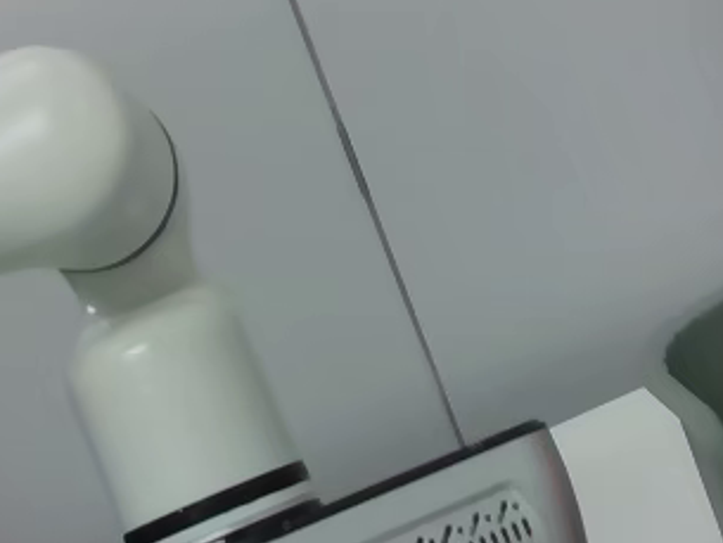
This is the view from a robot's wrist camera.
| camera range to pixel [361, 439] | 35.6 inches |
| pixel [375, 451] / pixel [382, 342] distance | 3.0 inches |
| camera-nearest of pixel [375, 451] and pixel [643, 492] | Pixel [643, 492] |
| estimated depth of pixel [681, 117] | 34.1 inches |
